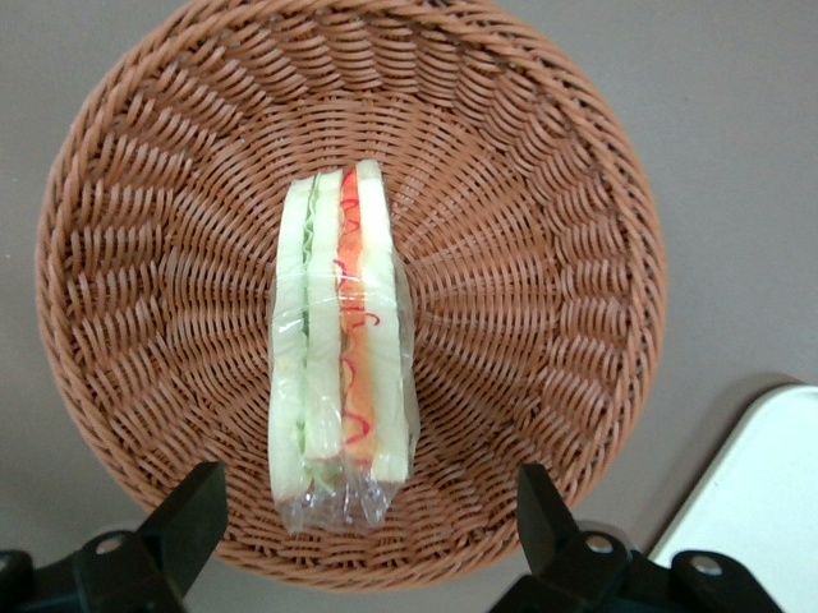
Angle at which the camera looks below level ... 80 deg
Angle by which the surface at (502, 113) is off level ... 66 deg
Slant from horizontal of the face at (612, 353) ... 66 deg
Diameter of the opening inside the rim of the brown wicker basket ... 28 cm
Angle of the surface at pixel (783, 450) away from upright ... 90 deg
